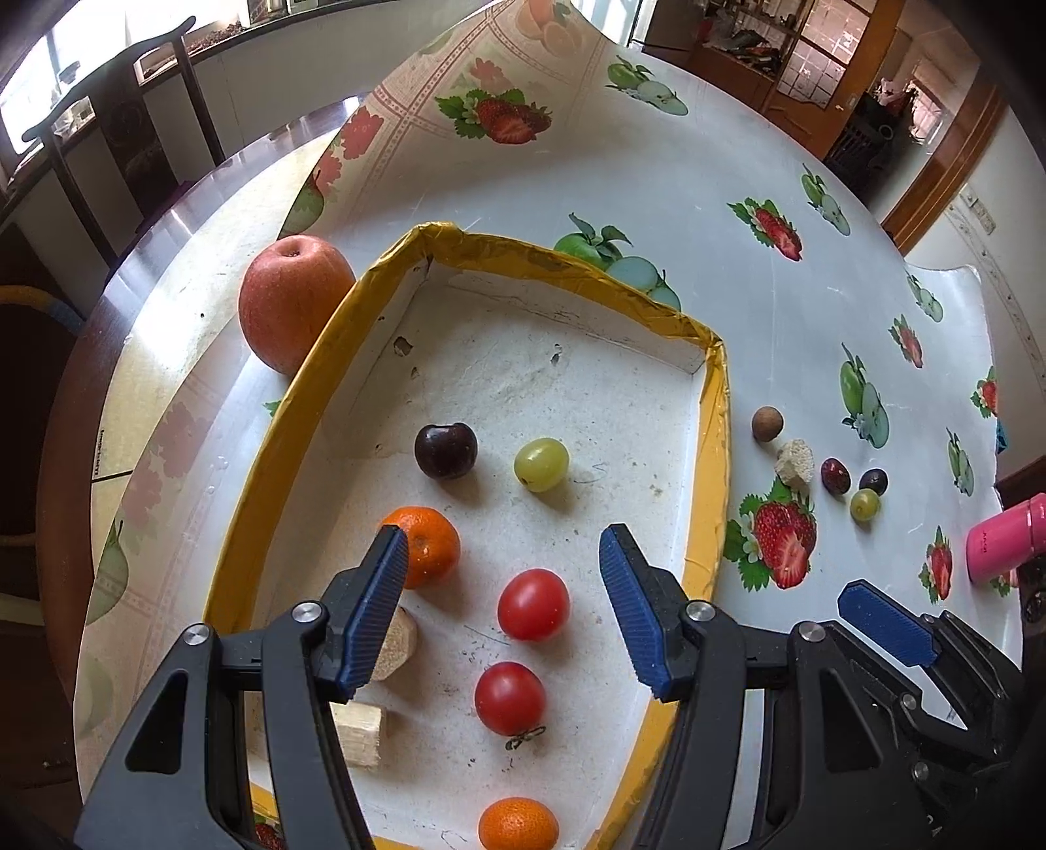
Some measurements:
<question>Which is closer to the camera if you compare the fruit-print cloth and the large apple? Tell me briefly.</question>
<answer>Pretty sure it's the large apple.</answer>
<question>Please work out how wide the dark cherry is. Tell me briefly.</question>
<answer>I'd say 2.8 cm.</answer>
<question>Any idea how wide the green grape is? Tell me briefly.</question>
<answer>I'd estimate 2.6 cm.</answer>
